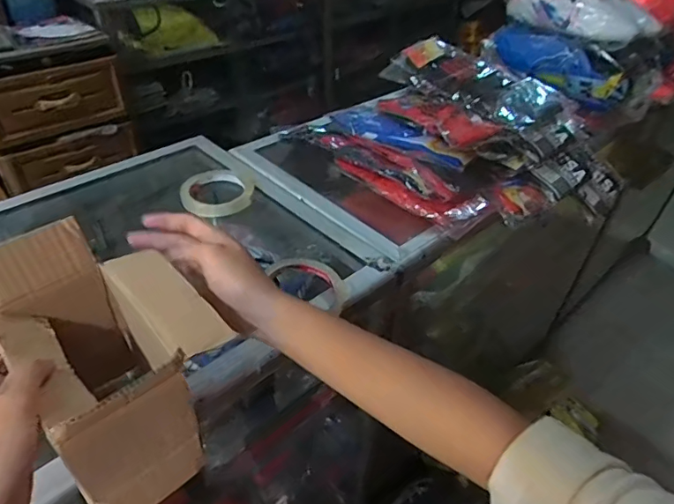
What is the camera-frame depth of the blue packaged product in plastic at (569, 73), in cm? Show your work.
Opposite edges: (495, 32), (625, 98)
Actual size across the line of sight: about 26.0 cm
Apparent size = sqrt((625 - 495)^2 + (98 - 32)^2) = 146 px
Focal length: about 500 px
Depth = focal length * actual size / apparent size = 500 * 26.0 / 146 = 89.0 cm
